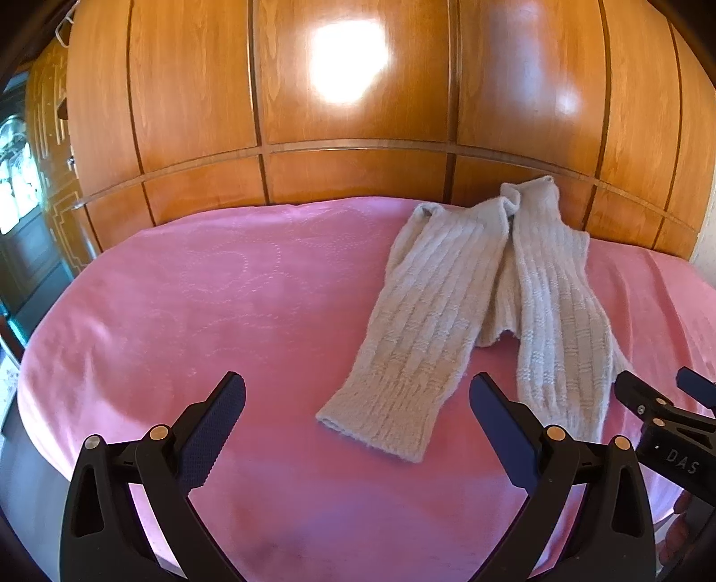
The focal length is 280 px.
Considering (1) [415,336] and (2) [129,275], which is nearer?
(1) [415,336]

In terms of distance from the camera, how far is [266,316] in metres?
0.29

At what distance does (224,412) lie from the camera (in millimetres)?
85

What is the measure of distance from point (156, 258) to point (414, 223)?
455 millimetres

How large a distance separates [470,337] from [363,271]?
0.16 m

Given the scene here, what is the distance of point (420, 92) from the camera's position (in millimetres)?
394

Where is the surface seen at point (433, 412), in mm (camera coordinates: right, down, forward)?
(56, 85, 188)

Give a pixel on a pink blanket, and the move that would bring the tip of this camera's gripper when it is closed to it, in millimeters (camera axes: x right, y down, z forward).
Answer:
[202,290], offset (-208, -44, 195)

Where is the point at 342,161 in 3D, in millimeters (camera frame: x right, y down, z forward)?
(-33, -269, 498)

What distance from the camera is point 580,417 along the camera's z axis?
15.6cm

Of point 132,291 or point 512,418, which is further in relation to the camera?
point 132,291

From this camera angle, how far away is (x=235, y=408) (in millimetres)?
94

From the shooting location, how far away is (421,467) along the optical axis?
16.4 centimetres

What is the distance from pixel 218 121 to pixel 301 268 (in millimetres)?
407

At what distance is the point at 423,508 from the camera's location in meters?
0.14

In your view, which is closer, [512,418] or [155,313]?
[512,418]

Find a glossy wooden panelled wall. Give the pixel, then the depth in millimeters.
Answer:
(349,89), 401 millimeters

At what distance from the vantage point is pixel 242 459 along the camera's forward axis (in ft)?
0.55

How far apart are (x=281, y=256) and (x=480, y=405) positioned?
0.34 meters
